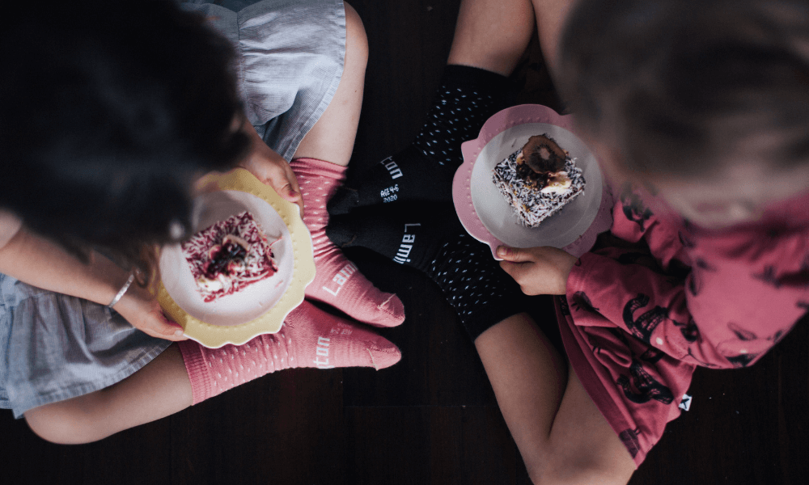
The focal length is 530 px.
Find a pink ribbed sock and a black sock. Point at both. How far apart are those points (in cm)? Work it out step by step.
Pink ribbed sock: at (286, 352), depth: about 58.8 cm
Black sock: at (436, 258), depth: about 61.7 cm
Offset across the image: about 19.8 cm
Depth offset = 61.7 - 58.8 = 2.9 cm
Straight-line distance = sqrt(offset across the image^2 + depth offset^2) = sqrt(19.8^2 + 2.9^2) = 20.0 cm
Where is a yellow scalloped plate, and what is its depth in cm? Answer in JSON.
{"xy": [255, 297], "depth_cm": 52.0}
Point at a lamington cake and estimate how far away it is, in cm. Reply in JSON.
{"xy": [229, 256], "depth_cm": 51.5}
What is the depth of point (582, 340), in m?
0.532
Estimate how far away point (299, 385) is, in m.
0.646
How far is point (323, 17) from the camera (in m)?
0.556
